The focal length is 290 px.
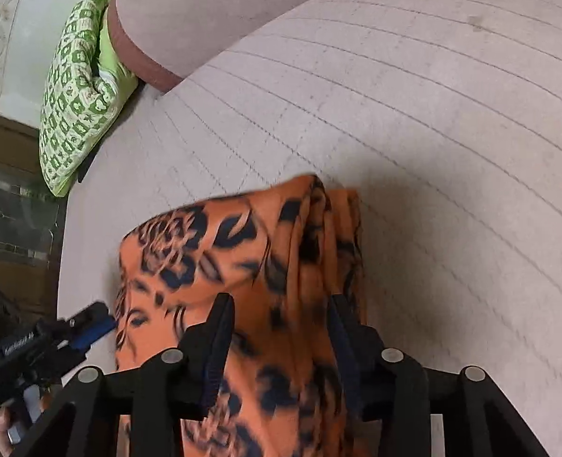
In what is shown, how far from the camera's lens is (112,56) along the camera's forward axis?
43.2 cm

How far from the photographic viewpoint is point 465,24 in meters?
0.157

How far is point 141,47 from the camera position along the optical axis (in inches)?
15.09

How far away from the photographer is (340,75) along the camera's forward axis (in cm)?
22.6

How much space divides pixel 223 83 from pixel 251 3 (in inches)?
5.15

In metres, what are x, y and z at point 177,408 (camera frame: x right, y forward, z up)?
(-0.028, 0.064, -0.049)

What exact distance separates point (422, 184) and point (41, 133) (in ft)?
2.875

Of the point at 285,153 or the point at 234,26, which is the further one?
the point at 234,26

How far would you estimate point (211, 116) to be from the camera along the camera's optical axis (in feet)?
1.078

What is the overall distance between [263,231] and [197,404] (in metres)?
0.093

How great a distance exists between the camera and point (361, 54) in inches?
8.55

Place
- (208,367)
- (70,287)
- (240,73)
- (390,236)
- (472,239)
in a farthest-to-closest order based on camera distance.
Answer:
(70,287)
(240,73)
(390,236)
(472,239)
(208,367)

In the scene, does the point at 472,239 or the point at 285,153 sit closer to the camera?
the point at 472,239

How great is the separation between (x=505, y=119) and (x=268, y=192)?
0.536 ft

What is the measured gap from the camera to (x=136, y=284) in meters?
0.202

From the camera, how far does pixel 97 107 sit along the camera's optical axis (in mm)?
435

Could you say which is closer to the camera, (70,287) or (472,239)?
(472,239)

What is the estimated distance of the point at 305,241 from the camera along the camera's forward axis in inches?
5.54

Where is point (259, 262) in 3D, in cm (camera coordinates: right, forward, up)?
(-1.1, 14.4, -1.7)

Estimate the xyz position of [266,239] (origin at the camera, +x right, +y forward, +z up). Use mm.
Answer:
(-7, 142, -5)

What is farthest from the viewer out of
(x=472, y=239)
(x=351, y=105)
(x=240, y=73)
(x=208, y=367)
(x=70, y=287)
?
(x=70, y=287)

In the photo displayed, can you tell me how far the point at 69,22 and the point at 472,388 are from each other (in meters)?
0.847

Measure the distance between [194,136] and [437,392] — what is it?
356mm
